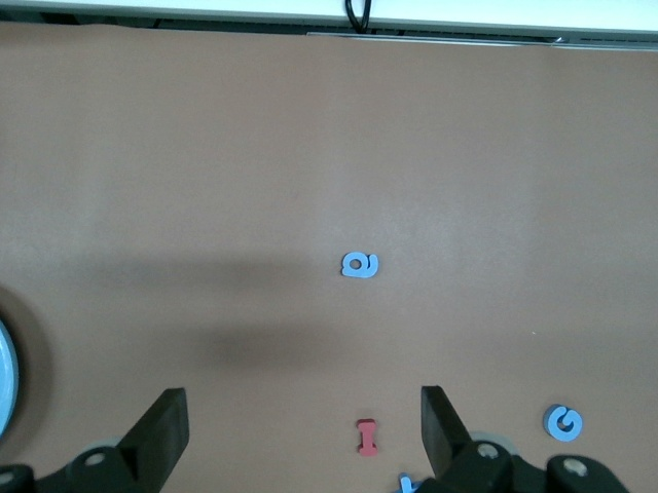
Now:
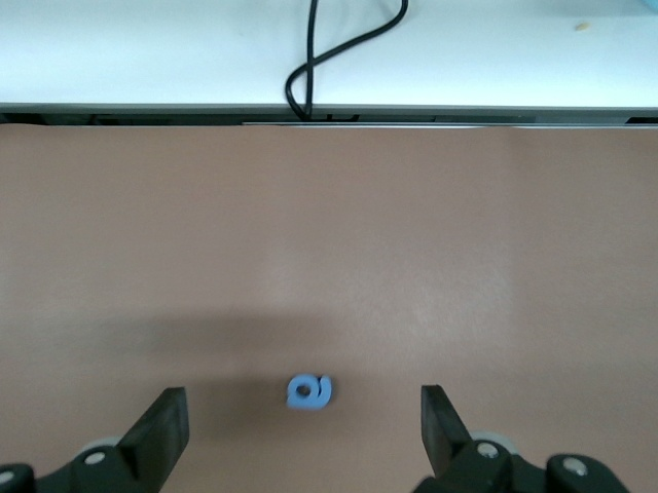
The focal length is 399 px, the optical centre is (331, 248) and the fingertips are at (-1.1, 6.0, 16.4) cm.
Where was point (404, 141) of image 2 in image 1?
[450, 56]
